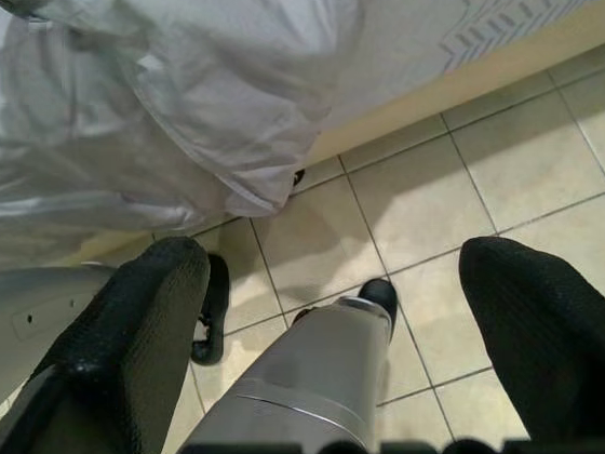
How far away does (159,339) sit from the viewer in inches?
2.85

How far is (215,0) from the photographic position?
260 mm

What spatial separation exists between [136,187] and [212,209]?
0.329ft

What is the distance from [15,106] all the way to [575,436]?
0.39 metres

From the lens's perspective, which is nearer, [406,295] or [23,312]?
[23,312]

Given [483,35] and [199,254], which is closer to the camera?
[199,254]

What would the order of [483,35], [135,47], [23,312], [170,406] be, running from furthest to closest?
1. [483,35]
2. [23,312]
3. [135,47]
4. [170,406]

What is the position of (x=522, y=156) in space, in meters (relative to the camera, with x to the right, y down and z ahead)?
(0.340, -0.110, 0.670)

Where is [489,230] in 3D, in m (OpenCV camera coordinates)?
(0.286, 0.006, 0.664)

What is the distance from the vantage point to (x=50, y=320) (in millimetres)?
369

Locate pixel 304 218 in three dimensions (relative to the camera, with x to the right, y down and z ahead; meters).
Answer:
(0.002, -0.013, 0.715)

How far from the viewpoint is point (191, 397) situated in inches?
27.91

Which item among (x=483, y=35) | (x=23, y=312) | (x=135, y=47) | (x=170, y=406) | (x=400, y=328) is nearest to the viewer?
(x=170, y=406)

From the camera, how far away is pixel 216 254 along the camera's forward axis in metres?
0.73

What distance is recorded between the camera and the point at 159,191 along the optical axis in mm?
437

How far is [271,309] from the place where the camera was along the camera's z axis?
707 mm

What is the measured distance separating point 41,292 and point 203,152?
0.19 m

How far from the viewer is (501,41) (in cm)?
46.5

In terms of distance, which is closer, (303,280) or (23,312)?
(23,312)

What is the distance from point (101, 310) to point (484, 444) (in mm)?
56

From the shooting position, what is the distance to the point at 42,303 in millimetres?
363

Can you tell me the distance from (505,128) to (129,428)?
28.63 inches

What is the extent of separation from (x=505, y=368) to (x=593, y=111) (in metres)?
0.74
